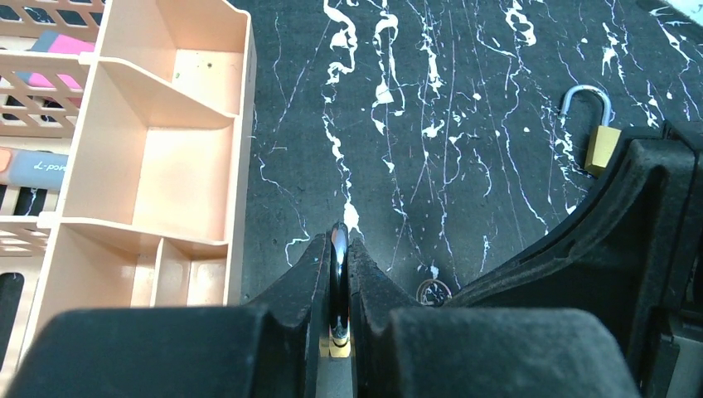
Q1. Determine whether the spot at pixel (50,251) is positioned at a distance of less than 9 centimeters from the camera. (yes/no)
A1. no

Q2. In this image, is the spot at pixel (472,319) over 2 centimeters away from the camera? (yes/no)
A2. yes

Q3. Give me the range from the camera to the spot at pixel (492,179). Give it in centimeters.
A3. 27.6 centimeters

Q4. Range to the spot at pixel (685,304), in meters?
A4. 0.104 meters

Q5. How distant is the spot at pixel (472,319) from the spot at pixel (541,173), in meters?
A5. 0.290 meters

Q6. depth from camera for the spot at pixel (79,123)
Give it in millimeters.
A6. 159 millimeters

